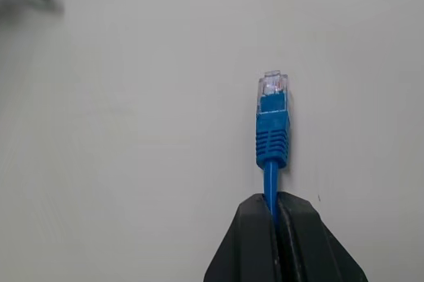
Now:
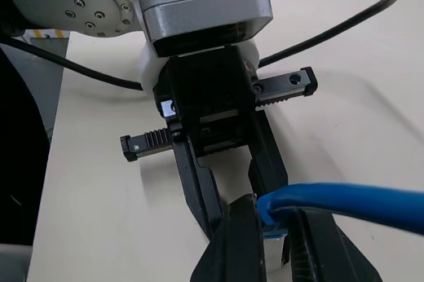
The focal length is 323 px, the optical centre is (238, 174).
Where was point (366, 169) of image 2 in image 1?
[327, 102]
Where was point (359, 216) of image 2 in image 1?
on the gripper
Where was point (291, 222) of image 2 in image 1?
on the gripper
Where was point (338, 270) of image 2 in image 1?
on the gripper
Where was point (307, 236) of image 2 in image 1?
on the gripper
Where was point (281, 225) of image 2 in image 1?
on the gripper
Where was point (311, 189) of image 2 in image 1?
on the gripper
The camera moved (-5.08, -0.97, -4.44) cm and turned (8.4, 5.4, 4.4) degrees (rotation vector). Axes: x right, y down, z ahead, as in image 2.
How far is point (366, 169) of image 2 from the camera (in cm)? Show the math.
In image 1: (327, 102)
Lens distortion: small
Corrected for the turn = (327, 102) rotated by (-8.4, -5.4, -4.4) degrees = (290, 146)
Shift in x = 290 - 366 = -76 px
Pixels from centre = 290 - 238 = 52 px
Depth = (focal length * move right - pixels from centre * move ahead) / shift = (323 * (-5.08) - 52 * (-4.44)) / (-76) = (-1640.84 - (-230.88)) / (-76) = -1409.96 / (-76) = 18.6 cm
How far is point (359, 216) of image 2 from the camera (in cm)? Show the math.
In image 1: it moves with the camera, so can't triangulate
Depth: about 5.4 cm
